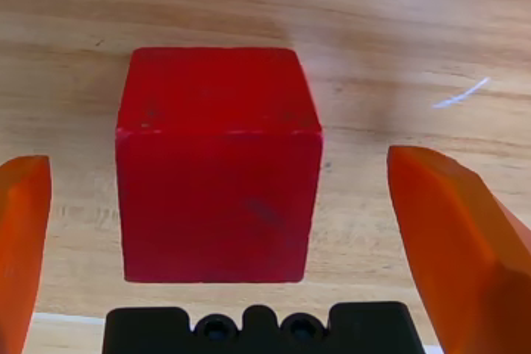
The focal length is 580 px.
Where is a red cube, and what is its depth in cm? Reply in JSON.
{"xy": [220, 139], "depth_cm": 10.5}
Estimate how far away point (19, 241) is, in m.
0.116
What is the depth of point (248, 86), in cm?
12.1
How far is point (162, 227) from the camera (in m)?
0.114
